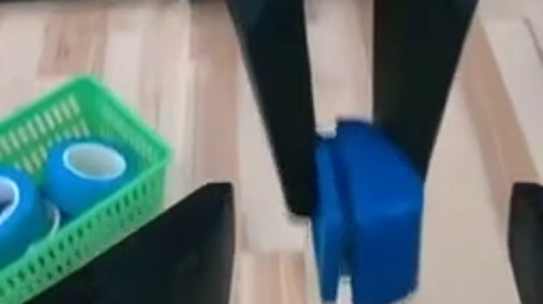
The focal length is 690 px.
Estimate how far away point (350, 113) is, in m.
0.557
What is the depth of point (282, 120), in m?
0.121
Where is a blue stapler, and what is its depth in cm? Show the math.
Position in the image: (365, 213)
Edge pixels: (316, 212), (420, 217)
Apparent span = sqrt((420 - 316)^2 + (217 - 212)^2) = 104 px
True span: about 1.6 cm
Distance = focal length * true span / apparent span = 690 * 1.6 / 104 = 10.6 cm
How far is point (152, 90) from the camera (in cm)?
57.8
